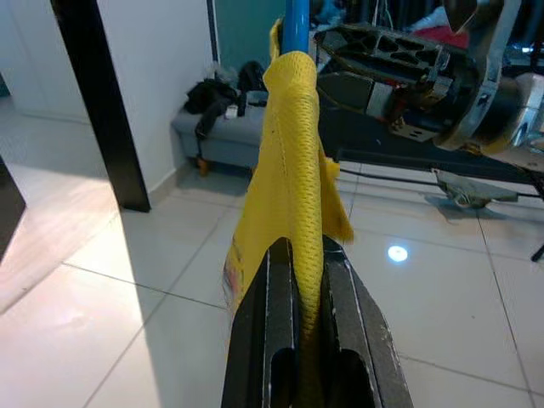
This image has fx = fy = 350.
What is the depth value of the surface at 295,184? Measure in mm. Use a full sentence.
The distance from the camera to the surface at 295,184 is 90 millimetres.
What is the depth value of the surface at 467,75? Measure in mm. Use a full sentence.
The distance from the camera to the surface at 467,75 is 220 millimetres.
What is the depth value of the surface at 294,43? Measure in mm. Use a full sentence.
The distance from the camera to the surface at 294,43 is 136 millimetres.
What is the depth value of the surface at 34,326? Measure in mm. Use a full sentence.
The distance from the camera to the surface at 34,326 is 1044 millimetres.
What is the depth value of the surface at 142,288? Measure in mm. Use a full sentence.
The distance from the camera to the surface at 142,288 is 1152 millimetres.
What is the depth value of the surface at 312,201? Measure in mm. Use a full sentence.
The distance from the camera to the surface at 312,201 is 87 millimetres.
